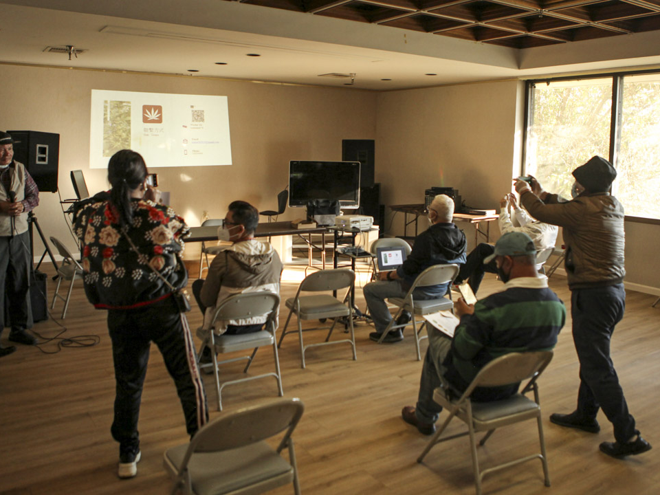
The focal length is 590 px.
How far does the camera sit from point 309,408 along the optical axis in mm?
3721

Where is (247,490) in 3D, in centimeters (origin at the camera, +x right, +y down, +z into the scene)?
(-29, 86, 209)

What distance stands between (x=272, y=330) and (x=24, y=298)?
233cm

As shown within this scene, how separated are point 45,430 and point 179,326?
1322 millimetres

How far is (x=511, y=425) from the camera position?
354 cm

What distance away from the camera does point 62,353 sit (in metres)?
4.62

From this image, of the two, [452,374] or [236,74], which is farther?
[236,74]

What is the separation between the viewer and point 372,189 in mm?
10129

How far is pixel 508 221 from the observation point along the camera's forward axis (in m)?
5.51

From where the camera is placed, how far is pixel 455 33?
645 centimetres

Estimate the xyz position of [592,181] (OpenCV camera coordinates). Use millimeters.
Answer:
(1442, -360, 3272)

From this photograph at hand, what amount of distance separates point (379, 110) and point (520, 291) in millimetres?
8451

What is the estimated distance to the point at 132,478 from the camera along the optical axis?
114 inches

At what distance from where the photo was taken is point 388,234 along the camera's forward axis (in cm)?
1042

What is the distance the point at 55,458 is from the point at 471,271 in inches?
132

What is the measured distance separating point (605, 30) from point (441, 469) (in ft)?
17.5

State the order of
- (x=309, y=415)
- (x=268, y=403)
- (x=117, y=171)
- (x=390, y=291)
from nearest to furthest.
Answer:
(x=268, y=403) → (x=117, y=171) → (x=309, y=415) → (x=390, y=291)

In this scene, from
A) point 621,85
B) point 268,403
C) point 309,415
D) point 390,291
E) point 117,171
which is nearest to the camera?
point 268,403

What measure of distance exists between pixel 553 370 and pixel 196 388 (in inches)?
112

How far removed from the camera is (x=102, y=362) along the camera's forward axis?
4455mm

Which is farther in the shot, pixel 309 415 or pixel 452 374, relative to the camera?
pixel 309 415

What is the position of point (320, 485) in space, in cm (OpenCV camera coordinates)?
(-5, 115, 287)
